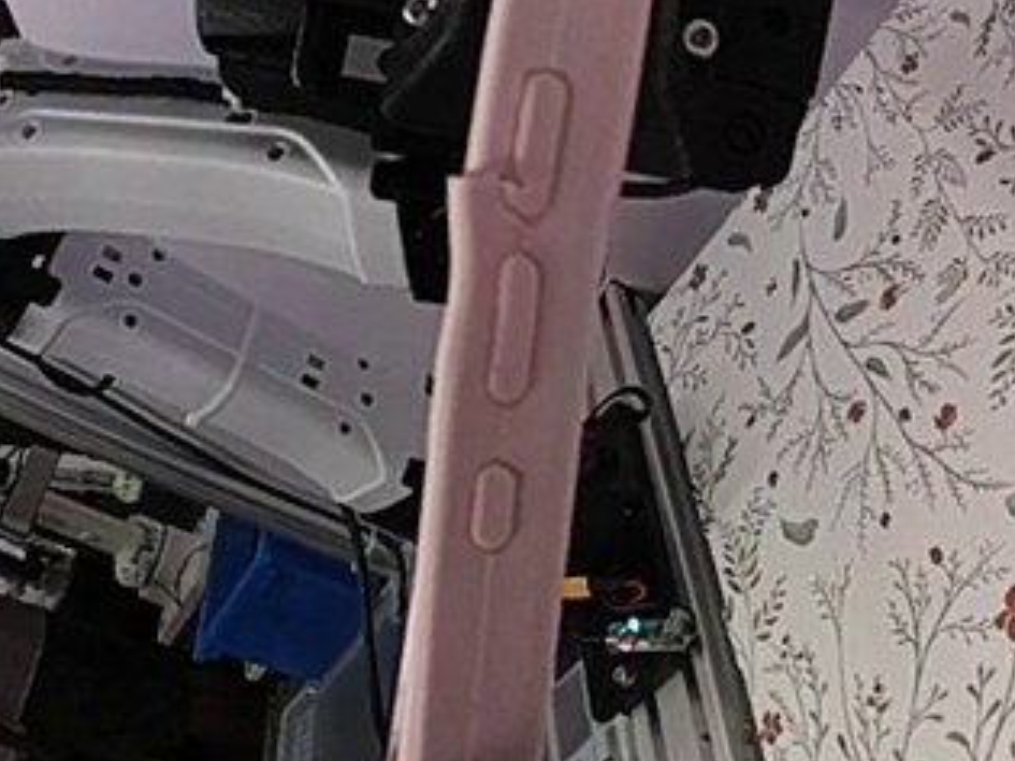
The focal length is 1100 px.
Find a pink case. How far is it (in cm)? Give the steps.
Location: (530, 201)
Edge pixels: (469, 145), (622, 167)
Apparent span = √((622 − 469)² + (167 − 145)²) = 155 px
Physical span ≈ 1.2 cm
Depth = focal length × physical span ÷ apparent span = 1100 × 1.2 ÷ 155 = 8.5 cm
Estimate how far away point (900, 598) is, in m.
0.403
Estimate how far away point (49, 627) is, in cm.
273.3
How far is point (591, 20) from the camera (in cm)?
8.6
